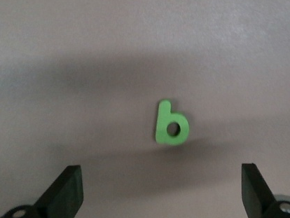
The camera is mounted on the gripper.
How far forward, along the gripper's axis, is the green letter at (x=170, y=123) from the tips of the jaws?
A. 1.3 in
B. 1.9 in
B
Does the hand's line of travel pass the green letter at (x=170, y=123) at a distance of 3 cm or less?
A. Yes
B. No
A
